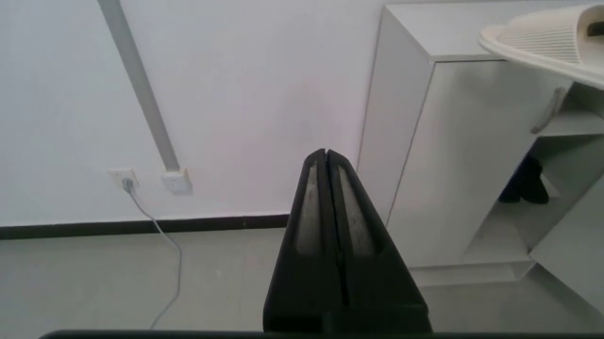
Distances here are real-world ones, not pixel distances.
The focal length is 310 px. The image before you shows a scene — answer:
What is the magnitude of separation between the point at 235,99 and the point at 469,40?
23.39 inches

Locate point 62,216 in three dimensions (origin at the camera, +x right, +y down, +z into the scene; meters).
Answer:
(-0.897, 0.159, 1.182)

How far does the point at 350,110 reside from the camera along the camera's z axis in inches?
36.88

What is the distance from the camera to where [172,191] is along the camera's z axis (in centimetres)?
111.8

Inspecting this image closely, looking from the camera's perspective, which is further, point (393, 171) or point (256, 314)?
point (256, 314)

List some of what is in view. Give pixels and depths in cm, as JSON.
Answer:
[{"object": "cabinet", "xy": [444, 151], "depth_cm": 65.5}]

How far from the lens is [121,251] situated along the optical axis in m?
1.208

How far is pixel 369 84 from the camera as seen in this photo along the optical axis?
88.2 centimetres

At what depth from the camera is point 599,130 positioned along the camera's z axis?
2.458 ft

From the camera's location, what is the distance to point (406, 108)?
0.640 metres

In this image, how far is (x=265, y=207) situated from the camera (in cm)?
121.0

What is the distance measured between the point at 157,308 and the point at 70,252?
456mm

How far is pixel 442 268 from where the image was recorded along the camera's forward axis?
3.699 feet

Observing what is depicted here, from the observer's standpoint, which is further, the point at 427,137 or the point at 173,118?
the point at 173,118

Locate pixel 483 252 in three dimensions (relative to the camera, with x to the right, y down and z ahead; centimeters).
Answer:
(62.2, 26.4, 103.5)

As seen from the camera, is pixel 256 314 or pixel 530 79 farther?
pixel 256 314

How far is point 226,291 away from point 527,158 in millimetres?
1081

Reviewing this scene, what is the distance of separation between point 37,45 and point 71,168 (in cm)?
41.0
